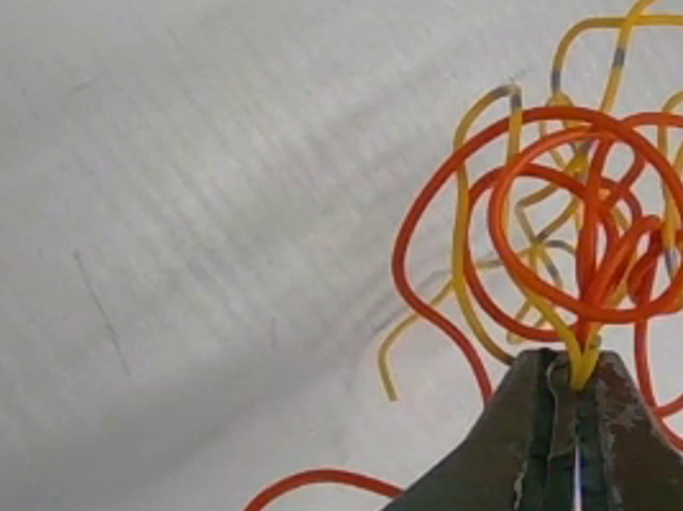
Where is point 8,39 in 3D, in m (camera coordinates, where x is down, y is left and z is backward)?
(-0.038, 0.057, -0.213)

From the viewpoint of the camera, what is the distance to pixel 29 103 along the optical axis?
0.21m

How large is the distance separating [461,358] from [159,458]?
0.06m

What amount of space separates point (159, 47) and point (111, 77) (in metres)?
0.01

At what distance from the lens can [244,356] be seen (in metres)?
0.22

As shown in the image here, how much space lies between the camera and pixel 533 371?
13.0cm

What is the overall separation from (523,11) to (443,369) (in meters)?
0.08

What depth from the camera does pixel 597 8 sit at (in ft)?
0.79

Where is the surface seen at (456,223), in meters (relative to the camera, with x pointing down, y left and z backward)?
(-0.006, -0.022, -0.213)

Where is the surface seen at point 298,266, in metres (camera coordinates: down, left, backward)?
(0.002, 0.007, -0.224)

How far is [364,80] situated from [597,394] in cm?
12.0

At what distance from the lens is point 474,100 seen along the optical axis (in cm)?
23.3

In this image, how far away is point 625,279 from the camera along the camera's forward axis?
157 millimetres

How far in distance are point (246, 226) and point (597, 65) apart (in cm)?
8.4

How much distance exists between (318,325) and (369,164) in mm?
34

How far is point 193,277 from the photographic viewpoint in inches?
8.63

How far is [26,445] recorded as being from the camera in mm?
212

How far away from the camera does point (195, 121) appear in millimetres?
220
